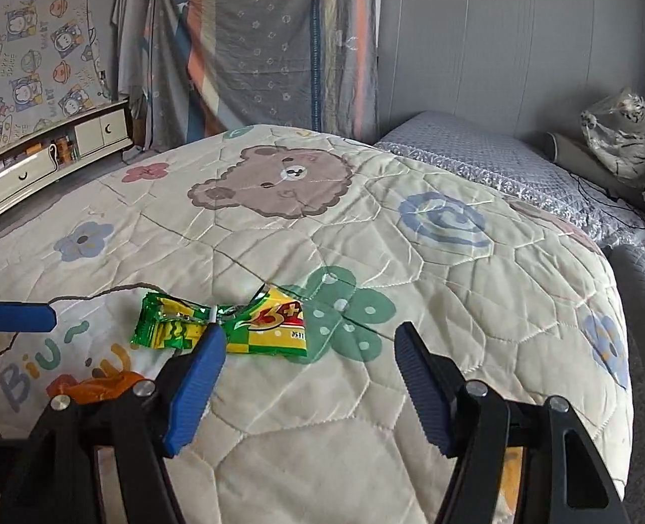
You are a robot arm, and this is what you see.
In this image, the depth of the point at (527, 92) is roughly 1.29 metres.
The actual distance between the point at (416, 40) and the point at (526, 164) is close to 1.01 metres.
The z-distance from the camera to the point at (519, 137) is 1.47 metres.
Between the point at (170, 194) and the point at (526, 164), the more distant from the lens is the point at (526, 164).
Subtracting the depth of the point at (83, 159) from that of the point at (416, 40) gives -0.36 metres.
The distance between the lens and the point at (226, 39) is 1.37 metres.
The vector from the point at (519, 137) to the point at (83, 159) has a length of 3.08 metres.
